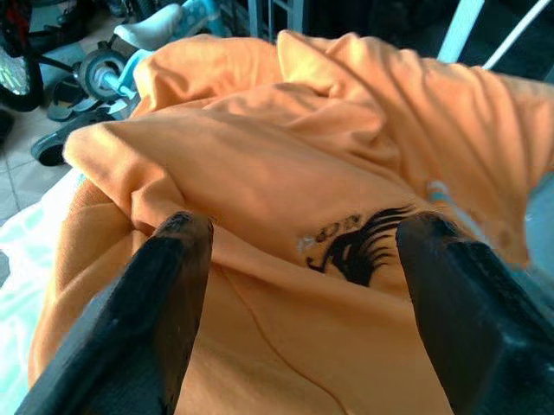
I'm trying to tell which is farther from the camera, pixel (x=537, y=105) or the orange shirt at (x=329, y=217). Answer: It would be pixel (x=537, y=105).
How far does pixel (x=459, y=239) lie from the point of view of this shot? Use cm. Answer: 7.7 cm.
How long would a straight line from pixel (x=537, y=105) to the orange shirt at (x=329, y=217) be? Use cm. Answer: 22.5 cm
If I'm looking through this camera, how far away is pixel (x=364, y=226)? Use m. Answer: I'd estimate 0.177 m.
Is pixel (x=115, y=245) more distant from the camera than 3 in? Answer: Yes
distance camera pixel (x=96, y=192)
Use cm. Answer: It's 14.5 cm away.
